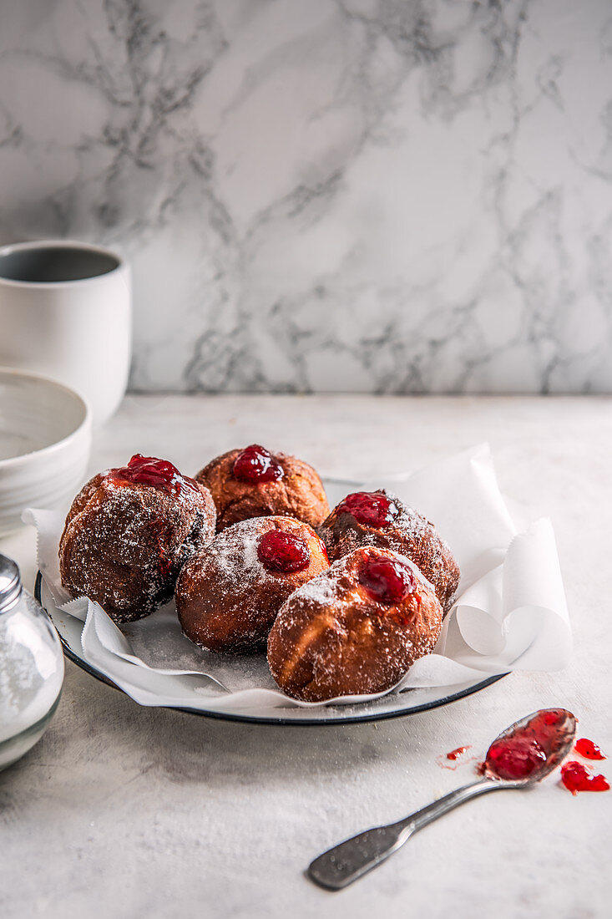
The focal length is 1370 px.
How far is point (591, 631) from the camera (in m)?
0.689
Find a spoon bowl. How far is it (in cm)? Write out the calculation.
Pixel: (536, 741)
Edge pixels: (485, 778), (575, 718)
Size in pixels = √((575 - 485)² + (778 - 718)²) = 108 px
Physical size ≈ 4.7 cm
Depth = focal length × physical size / size in pixels = 1370 × 4.7 / 108 = 59.6 cm
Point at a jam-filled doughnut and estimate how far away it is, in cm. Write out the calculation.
Pixel: (134, 535)
Edge pixels: (87, 595), (182, 475)
Size in pixels = √((182 - 87)² + (595 - 475)²) = 153 px
Physical size ≈ 7.2 cm
Depth = focal length × physical size / size in pixels = 1370 × 7.2 / 153 = 64.5 cm
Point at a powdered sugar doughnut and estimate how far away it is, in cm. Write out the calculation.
Pixel: (354, 627)
Edge pixels: (273, 676), (427, 584)
Size in pixels = √((427 - 273)² + (676 - 584)²) = 179 px
Physical size ≈ 7.7 cm
Depth = focal length × physical size / size in pixels = 1370 × 7.7 / 179 = 58.9 cm
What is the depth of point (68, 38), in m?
0.866
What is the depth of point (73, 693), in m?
0.627
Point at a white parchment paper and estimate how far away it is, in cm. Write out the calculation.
Pixel: (468, 636)
Edge pixels: (83, 651), (557, 570)
Size in pixels = √((557 - 83)² + (651 - 570)²) = 481 px
Physical size ≈ 22.4 cm
Depth = focal length × physical size / size in pixels = 1370 × 22.4 / 481 = 63.8 cm
